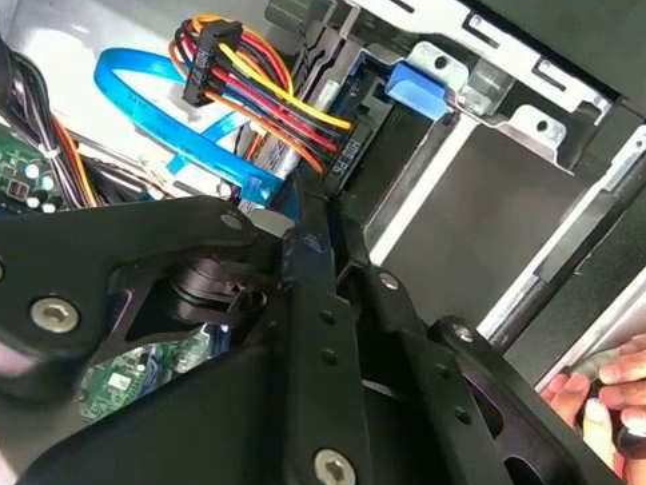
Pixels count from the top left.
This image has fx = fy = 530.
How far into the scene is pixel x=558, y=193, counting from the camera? That's 6.9 in.
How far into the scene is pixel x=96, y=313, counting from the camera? That's 2.8 in.
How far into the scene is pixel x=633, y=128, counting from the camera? That's 5.8 in.
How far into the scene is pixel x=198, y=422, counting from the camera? That's 2.7 in.
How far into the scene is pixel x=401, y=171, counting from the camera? That's 6.4 in.
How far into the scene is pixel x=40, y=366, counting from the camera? That's 2.4 in.
